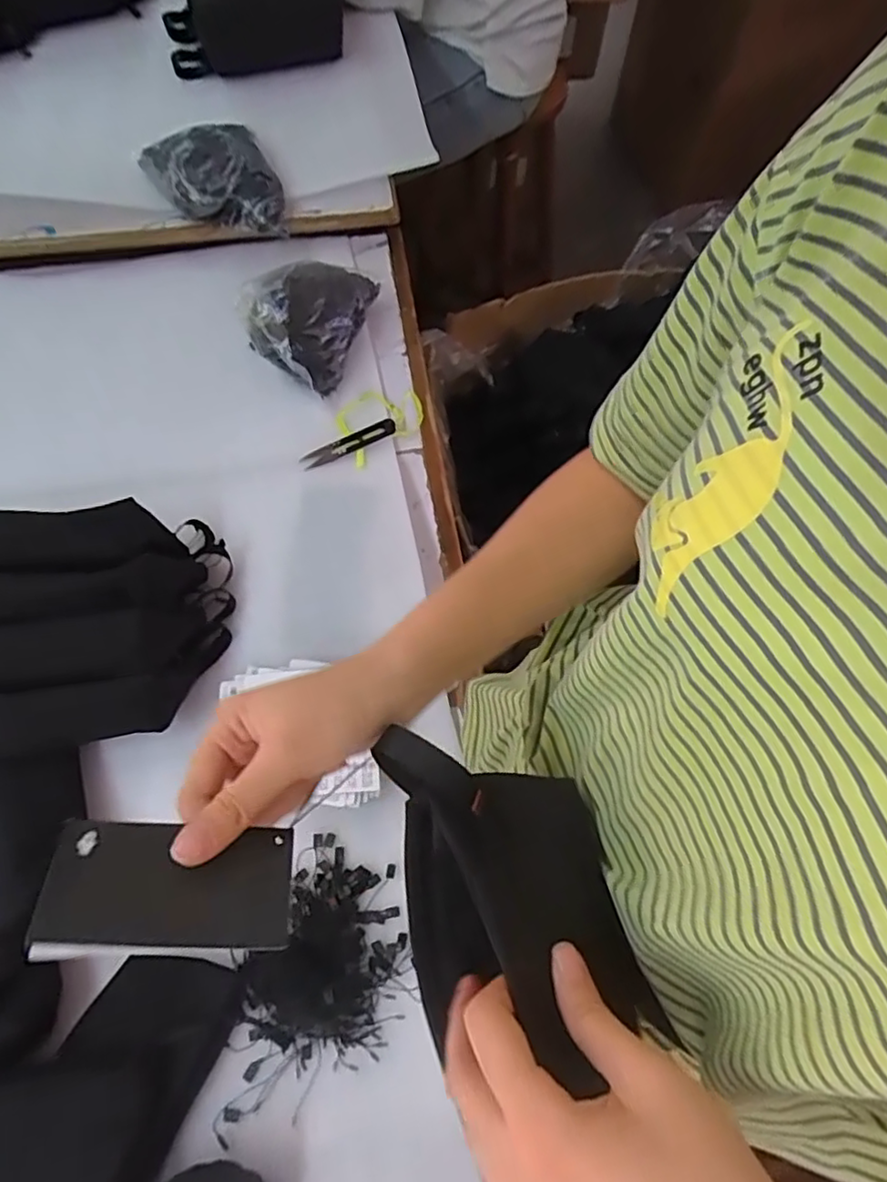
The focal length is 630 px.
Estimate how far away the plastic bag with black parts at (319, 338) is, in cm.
68.4
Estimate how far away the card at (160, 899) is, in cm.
24.8
